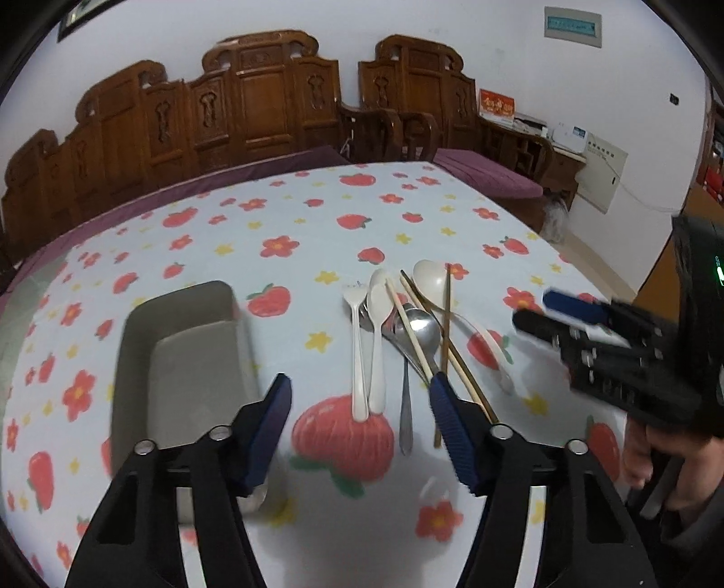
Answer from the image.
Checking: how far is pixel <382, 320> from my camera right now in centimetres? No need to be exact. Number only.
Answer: 27
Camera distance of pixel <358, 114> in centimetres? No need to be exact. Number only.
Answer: 83
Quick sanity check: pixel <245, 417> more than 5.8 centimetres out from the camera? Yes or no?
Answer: Yes.
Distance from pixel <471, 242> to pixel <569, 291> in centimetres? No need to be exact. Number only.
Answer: 17
